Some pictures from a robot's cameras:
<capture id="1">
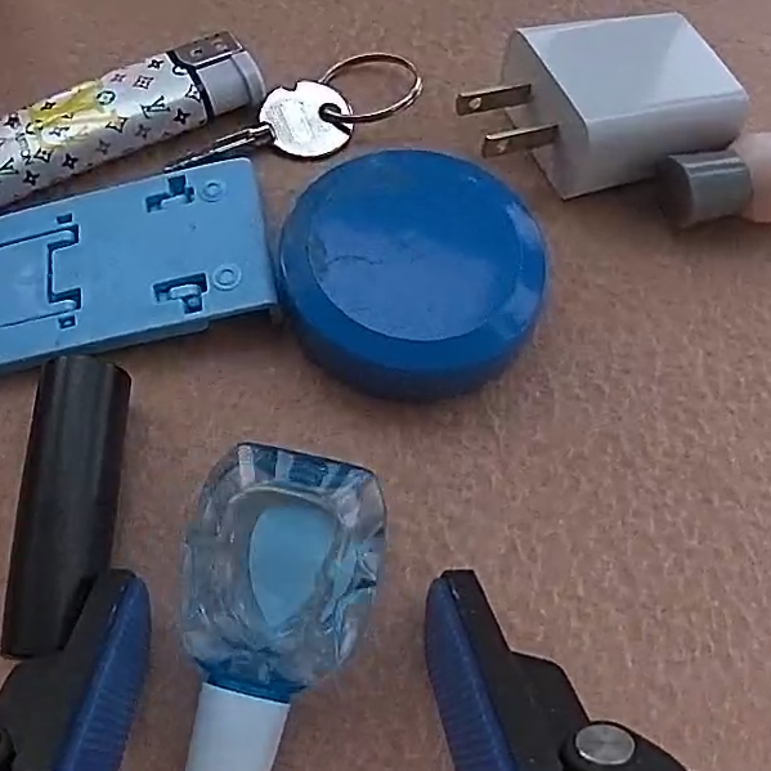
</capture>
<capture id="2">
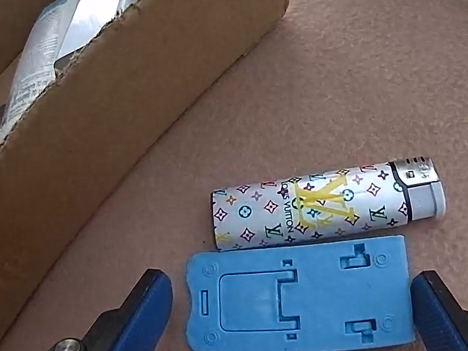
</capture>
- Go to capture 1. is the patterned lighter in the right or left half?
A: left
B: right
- A: left
